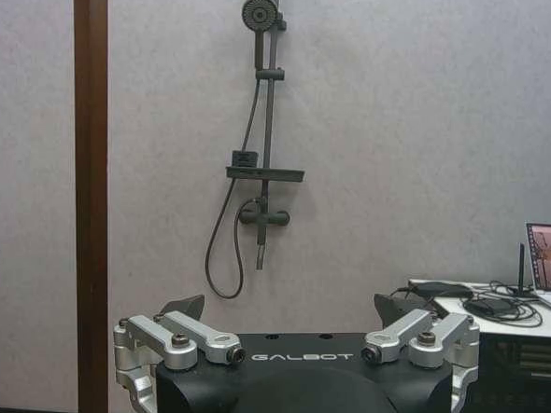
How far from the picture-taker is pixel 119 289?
1.472 m

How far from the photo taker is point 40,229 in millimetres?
1468

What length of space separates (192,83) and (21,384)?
1.442 m

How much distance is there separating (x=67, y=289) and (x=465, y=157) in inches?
65.06

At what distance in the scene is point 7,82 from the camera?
1437mm

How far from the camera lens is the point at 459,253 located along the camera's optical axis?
1425 millimetres

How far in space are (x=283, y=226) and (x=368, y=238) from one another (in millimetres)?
332

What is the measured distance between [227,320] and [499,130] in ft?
4.171

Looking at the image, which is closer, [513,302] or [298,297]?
[513,302]

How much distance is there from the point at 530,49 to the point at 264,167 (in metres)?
1.064

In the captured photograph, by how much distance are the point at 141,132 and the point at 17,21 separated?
0.636 metres

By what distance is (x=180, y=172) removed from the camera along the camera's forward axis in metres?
1.436

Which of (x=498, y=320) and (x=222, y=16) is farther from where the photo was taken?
(x=222, y=16)

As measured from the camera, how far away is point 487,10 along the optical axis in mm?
1366

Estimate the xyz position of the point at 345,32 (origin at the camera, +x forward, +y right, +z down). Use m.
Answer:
(1.386, 0.258, -0.647)

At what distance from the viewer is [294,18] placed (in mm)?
1388

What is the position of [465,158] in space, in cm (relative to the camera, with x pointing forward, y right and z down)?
(140.1, 71.7, -17.9)

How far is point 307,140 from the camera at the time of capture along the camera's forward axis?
1415 millimetres

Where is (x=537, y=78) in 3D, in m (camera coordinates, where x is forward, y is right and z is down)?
(1.376, 0.964, -0.471)

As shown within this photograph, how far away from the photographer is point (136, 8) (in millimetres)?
1403

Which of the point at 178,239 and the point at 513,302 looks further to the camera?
the point at 178,239
